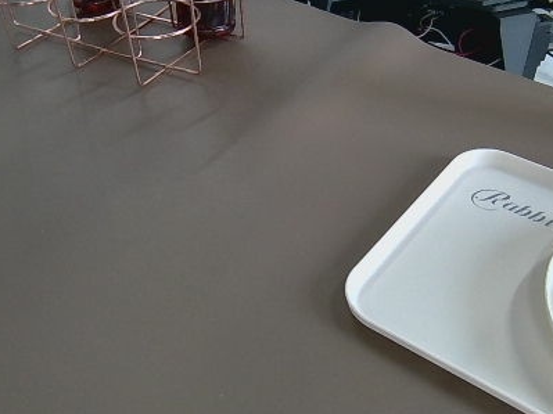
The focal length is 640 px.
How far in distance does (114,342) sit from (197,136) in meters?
0.236

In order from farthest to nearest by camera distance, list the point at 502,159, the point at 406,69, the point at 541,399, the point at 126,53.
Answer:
the point at 126,53
the point at 406,69
the point at 502,159
the point at 541,399

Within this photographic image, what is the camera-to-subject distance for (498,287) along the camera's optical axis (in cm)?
45.1

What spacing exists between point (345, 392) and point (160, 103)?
37.3 centimetres

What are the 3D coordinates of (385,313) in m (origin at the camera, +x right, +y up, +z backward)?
(0.076, -0.074, -0.439)

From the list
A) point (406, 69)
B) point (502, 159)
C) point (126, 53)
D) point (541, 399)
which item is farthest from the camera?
point (126, 53)

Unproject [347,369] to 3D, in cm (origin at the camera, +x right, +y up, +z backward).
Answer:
(4.6, -10.6, -41.1)

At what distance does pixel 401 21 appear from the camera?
2.662ft

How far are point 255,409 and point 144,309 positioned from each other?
0.116 m

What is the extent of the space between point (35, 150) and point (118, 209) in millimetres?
126

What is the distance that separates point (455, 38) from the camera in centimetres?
81.6

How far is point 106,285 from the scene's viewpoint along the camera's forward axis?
476 millimetres

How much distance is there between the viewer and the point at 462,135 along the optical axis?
1.930ft

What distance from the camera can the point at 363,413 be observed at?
387 mm

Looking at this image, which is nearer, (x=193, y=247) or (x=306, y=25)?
(x=193, y=247)

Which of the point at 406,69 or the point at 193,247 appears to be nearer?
the point at 193,247

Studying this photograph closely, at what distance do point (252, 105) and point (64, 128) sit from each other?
0.182 metres

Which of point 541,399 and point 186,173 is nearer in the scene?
point 541,399

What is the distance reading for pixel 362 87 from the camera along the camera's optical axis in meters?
0.652

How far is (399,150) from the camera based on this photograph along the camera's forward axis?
0.576 metres

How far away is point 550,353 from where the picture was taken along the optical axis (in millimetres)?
407

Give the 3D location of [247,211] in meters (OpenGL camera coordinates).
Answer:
(-0.024, -0.004, -0.528)

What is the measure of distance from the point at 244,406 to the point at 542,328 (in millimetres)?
205
